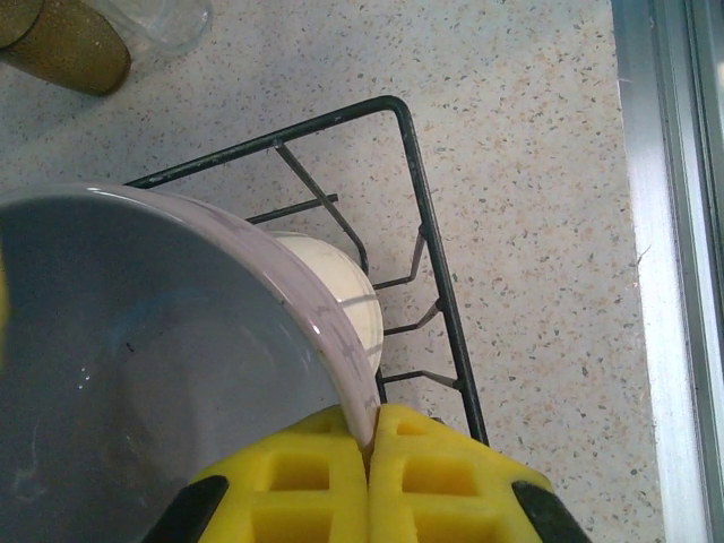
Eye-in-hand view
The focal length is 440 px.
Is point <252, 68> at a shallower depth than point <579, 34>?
Nope
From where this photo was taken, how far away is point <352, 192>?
283 mm
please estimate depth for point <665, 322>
227 mm
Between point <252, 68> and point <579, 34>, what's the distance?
215 mm
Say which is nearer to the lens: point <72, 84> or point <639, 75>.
Point <639, 75>
